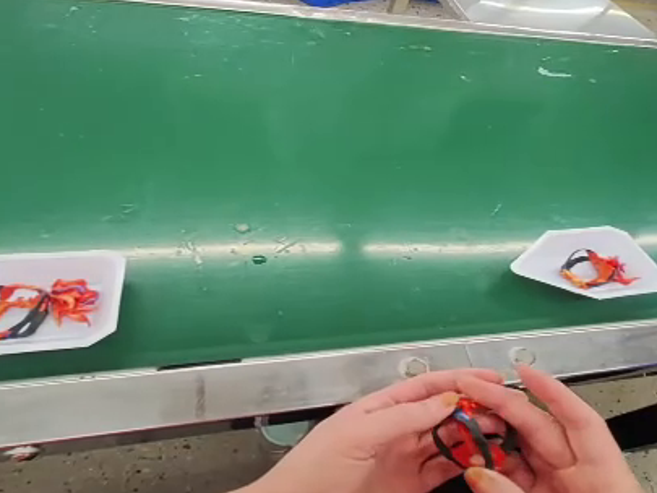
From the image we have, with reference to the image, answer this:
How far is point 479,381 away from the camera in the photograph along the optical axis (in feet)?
0.91

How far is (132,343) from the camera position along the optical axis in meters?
0.35

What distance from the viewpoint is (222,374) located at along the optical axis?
13.17 inches

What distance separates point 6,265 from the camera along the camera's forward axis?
1.137ft

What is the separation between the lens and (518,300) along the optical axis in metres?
0.42

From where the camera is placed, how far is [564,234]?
0.42 metres

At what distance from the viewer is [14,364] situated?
0.34m

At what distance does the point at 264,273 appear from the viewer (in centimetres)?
38.4
